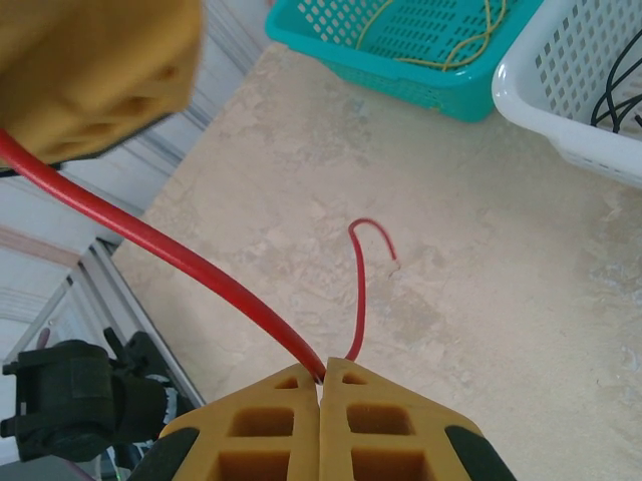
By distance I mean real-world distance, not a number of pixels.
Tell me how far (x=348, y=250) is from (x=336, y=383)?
1.018 ft

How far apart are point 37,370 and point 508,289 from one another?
0.379 meters

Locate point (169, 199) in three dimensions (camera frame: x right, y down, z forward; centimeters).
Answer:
(-21.4, -5.5, 56.3)

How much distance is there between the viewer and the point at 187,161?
57.6cm

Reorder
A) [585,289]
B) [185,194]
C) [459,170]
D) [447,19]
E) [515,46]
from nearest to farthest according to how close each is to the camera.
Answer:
[515,46] → [585,289] → [459,170] → [447,19] → [185,194]

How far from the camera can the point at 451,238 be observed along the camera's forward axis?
34.1cm

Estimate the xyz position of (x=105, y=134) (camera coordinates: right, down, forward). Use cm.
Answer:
(-4.0, -2.0, 7.5)

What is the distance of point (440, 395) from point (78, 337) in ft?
1.628

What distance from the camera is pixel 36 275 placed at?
590 mm

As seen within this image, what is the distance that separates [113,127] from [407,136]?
14.26 inches

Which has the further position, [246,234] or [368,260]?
[246,234]

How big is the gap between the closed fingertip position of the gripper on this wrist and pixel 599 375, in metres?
0.254

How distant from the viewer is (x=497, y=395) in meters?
0.282

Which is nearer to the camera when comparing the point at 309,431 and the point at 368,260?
the point at 309,431

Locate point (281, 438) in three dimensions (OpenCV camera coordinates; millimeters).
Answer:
(-6, 31, 61)

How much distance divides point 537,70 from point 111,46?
28.7cm

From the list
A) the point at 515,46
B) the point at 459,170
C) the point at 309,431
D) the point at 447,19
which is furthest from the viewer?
the point at 447,19

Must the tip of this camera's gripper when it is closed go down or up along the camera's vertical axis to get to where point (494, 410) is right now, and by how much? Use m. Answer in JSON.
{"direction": "down", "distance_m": 0.089}

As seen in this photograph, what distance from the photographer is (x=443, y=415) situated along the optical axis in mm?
67

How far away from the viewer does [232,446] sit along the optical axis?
5.9 cm

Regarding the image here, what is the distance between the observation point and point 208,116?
64.7 cm

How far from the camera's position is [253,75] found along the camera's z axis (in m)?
0.575

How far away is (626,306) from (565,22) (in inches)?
7.70

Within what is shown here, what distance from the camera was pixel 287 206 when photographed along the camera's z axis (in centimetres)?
44.7

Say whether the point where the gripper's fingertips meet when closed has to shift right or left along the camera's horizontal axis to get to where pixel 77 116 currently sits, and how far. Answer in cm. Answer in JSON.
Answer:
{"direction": "left", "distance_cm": 4.1}

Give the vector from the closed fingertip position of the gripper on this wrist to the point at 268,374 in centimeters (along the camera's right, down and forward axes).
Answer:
(-4.9, 9.8, 28.7)

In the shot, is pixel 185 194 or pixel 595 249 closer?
pixel 595 249
